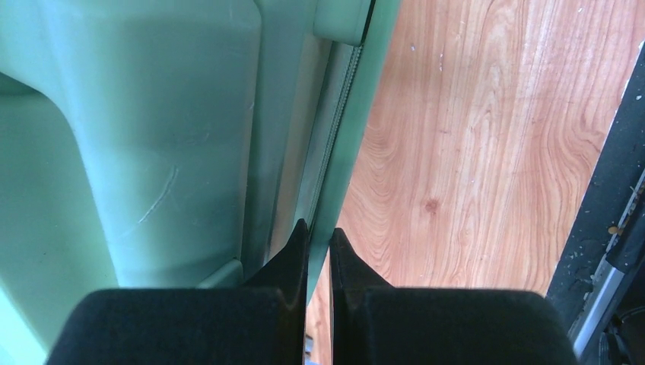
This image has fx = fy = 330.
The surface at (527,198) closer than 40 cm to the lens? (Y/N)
Y
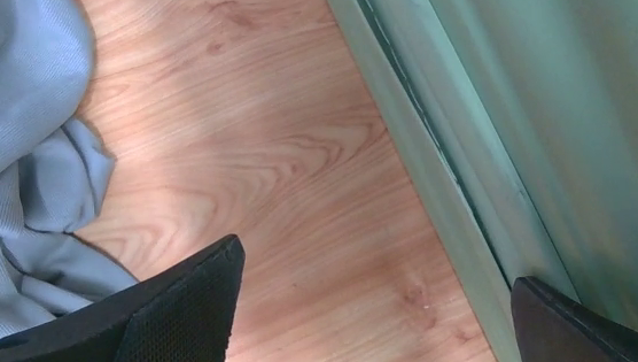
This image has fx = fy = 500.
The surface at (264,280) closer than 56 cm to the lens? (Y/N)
Y
